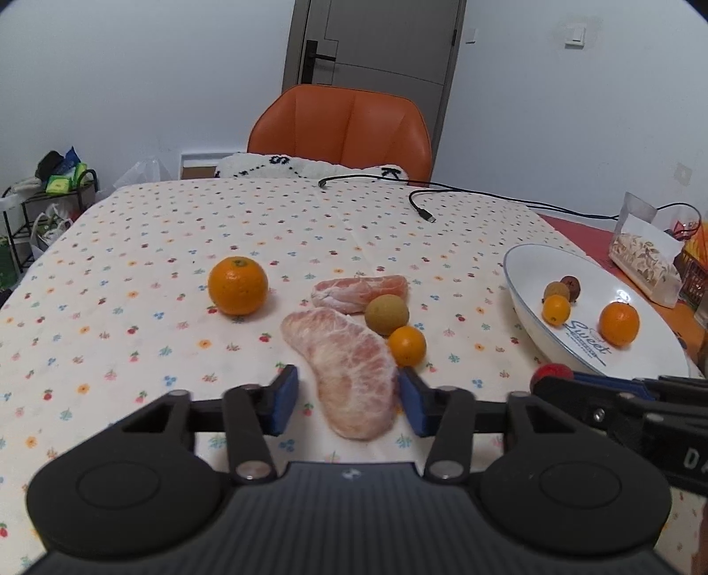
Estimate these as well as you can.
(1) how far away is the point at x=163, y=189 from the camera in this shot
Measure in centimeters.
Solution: 38.1
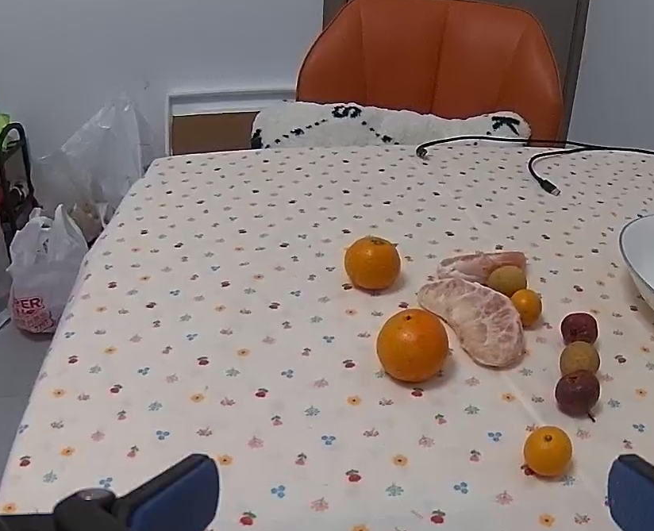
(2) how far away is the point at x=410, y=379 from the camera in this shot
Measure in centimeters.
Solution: 32.7
